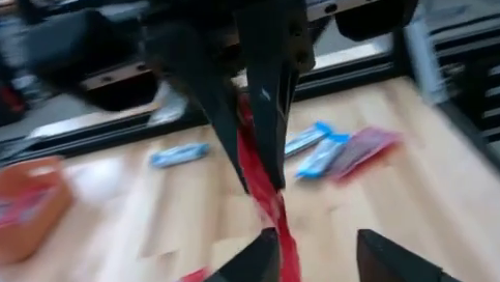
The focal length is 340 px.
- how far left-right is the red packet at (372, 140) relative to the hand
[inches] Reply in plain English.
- The side-to-side move that centers the gripper on the red packet at (372, 140) is 3.9 in to the right.
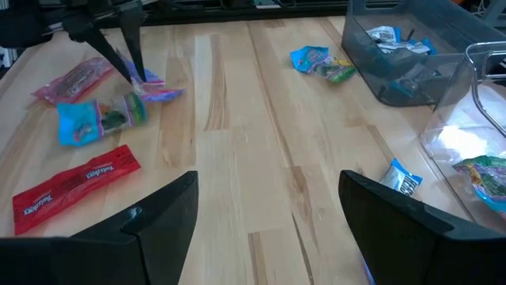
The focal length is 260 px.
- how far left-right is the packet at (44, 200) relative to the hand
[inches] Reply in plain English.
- The side-to-side move that centers the gripper on the packet at (44, 200) is 8.0 in to the left.
